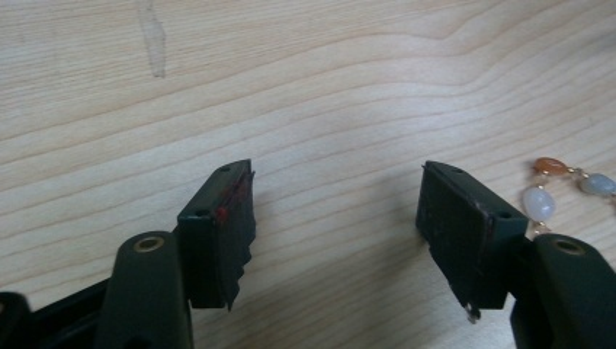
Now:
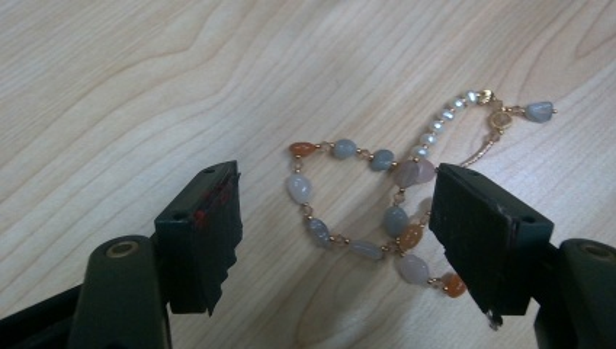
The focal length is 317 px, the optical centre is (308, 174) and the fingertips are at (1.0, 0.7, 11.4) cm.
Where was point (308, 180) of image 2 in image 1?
[552, 199]
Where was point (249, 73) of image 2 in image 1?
[498, 80]
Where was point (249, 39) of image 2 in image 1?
[504, 52]
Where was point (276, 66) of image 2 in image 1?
[528, 83]
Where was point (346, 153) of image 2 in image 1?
[599, 190]
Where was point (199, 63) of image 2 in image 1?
[451, 54]
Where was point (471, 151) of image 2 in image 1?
out of view
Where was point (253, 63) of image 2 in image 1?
[504, 73]
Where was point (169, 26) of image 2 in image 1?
[429, 15]
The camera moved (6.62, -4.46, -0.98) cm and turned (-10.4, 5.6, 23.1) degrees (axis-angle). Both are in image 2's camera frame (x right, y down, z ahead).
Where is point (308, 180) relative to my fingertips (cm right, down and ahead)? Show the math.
Same point in image 1: (552, 199)
Lens distortion: small
Corrected for the turn = (552, 199) rotated by (10.4, -5.6, -23.1) degrees = (492, 55)
Disparity in x = 492 − 308 = 184 px
Pixels from centre = 492 − 308 = 184 px
Depth = (focal length × move right − pixels from centre × move ahead) / disparity = (317 × 6.62 − 184 × (-0.98)) / 184 = (2098.54 − (-180.32)) / 184 = 2278.86 / 184 = 12.4 cm
Right of the camera = (x − centre x) × depth / focal length = (308 − 308) × 12.4 / 317 = 0.0 cm
Down from the camera = (y − centre y) × depth / focal length = (180 − 174) × 12.4 / 317 = 0.2 cm
From the fingertips = (right, down, depth) − fingertips = (0.0, 0.2, 12.4) − (1.0, 0.7, 11.4) = (-1.0, -0.5, 1.0) cm
If I closed now, would that point be between the fingertips? maybe
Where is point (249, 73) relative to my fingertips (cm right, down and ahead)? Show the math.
Same point in image 1: (498, 80)
Lens distortion: small
Corrected for the turn = (498, 80) rotated by (10.4, -5.6, -23.1) degrees = (409, -46)
Disparity in x = 409 − 249 = 160 px
Pixels from centre = 409 − 308 = 101 px
Depth = (focal length × move right − pixels from centre × move ahead) / disparity = (317 × 6.62 − 101 × (-0.98)) / 160 = (2098.54 − (-98.98)) / 160 = 2197.52 / 160 = 13.7 cm
Right of the camera = (x − centre x) × depth / focal length = (249 − 308) × 13.7 / 317 = -2.5 cm
Down from the camera = (y − centre y) × depth / focal length = (73 − 174) × 13.7 / 317 = -4.4 cm
From the fingertips = (right, down, depth) − fingertips = (-2.5, -4.4, 13.7) − (1.0, 0.7, 11.4) = (-3.5, -5.1, 2.3) cm
If I closed now, would that point be between the fingertips? no
